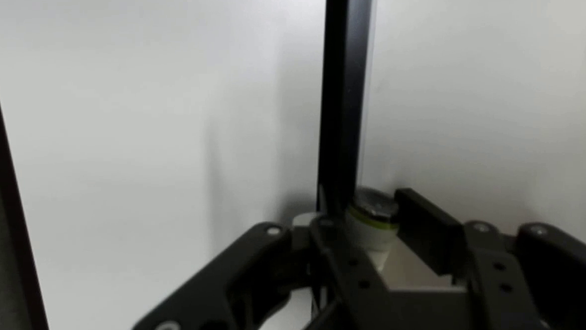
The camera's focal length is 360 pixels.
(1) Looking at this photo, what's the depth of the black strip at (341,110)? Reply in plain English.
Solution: The camera is 15.4 centimeters from the black strip at (341,110).
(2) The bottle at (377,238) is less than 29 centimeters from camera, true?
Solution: Yep
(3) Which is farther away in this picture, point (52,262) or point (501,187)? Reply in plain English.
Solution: The farther one is point (52,262).
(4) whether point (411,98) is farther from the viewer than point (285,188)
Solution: Nope
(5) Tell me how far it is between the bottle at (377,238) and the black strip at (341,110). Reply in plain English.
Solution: Best guess: 5.5 centimeters.
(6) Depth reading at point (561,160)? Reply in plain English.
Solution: About 14.8 centimeters from the camera.
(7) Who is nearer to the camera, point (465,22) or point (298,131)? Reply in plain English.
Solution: Going with point (465,22).
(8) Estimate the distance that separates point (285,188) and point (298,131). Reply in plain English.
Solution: ~2.9 centimeters
